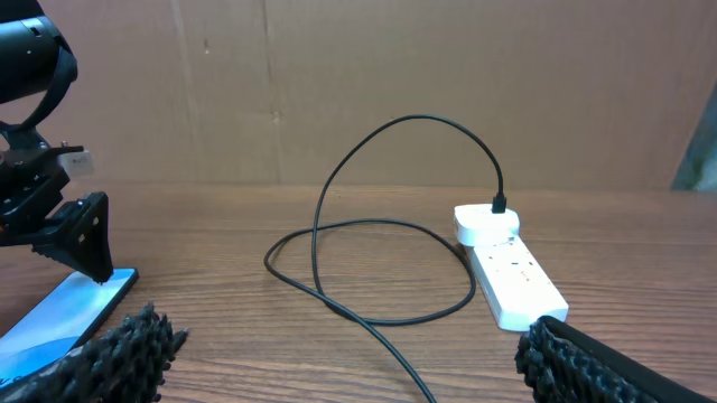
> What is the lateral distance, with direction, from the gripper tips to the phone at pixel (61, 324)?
Left: 27.9 cm
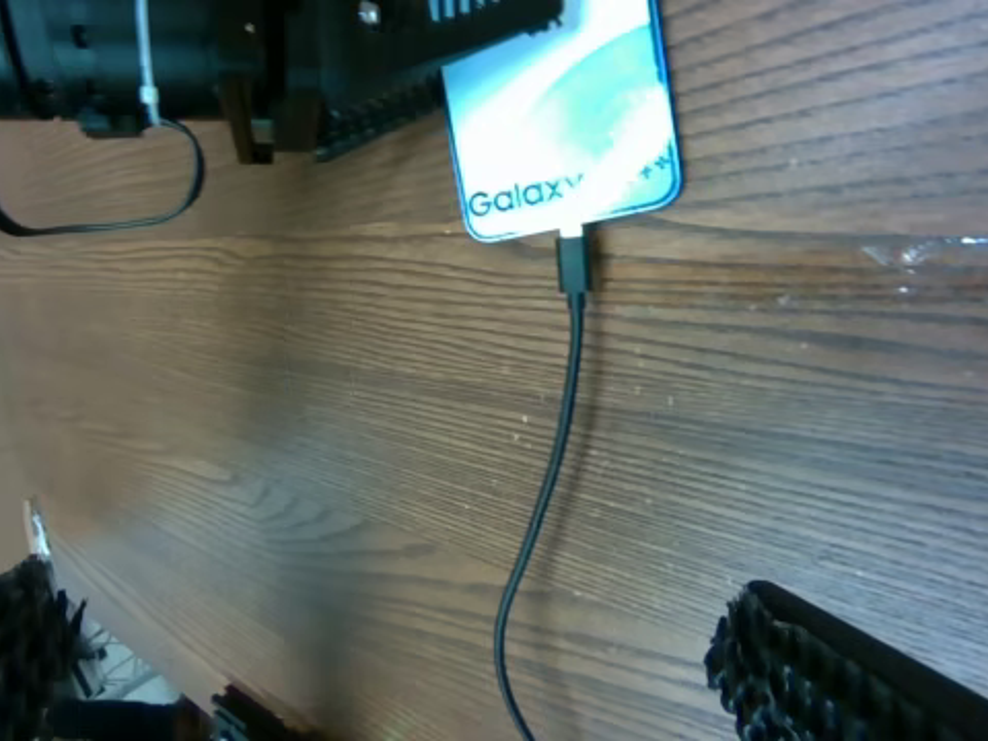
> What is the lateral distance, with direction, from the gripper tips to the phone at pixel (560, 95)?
Right: 5.2 cm
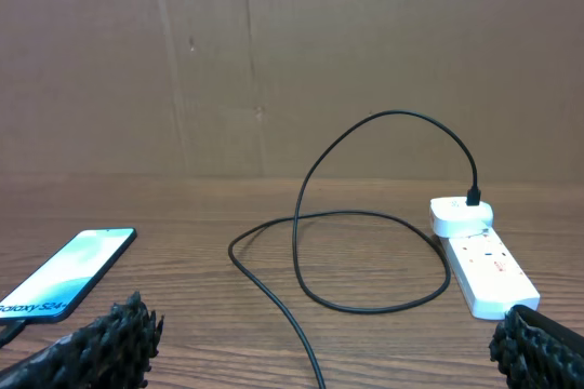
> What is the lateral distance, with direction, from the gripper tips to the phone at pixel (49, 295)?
Left: 29.5 cm
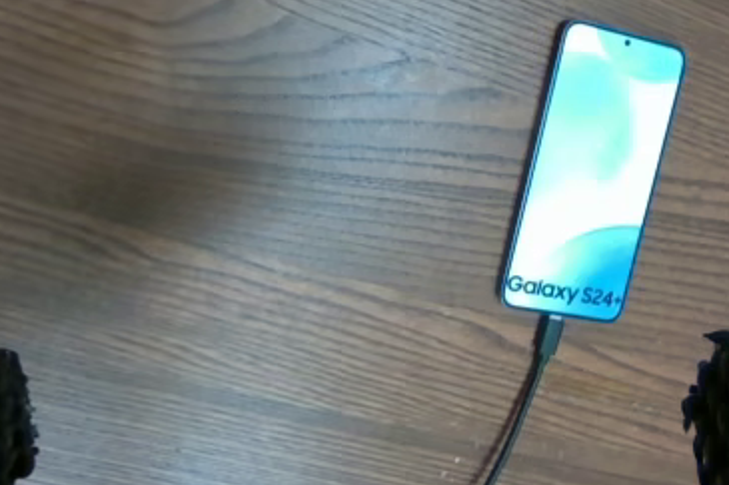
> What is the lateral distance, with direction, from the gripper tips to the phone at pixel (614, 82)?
Right: 14.3 cm
